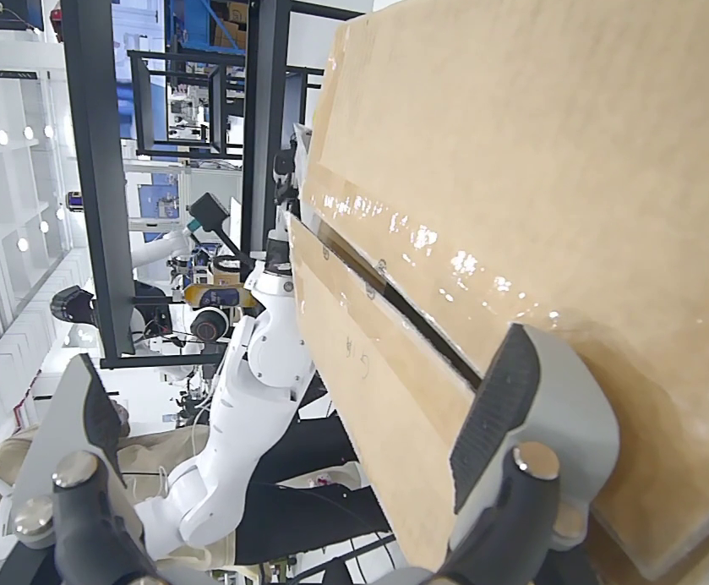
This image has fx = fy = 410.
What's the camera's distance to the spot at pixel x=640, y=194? 89 millimeters
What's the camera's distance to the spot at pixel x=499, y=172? 126 millimeters
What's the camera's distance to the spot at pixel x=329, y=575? 1148 millimeters
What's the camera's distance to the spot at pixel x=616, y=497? 88 millimeters
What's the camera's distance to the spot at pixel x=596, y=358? 95 millimeters
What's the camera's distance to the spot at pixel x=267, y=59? 801 millimeters
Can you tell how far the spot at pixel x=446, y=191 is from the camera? 149 millimeters
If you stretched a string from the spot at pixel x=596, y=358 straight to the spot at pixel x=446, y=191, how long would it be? 76 millimeters
